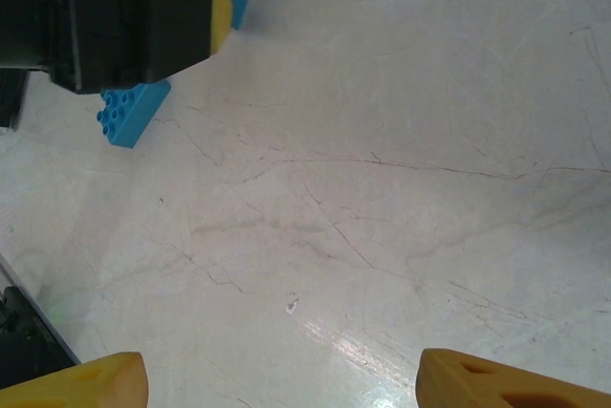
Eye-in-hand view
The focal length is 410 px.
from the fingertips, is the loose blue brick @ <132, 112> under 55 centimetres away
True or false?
True.
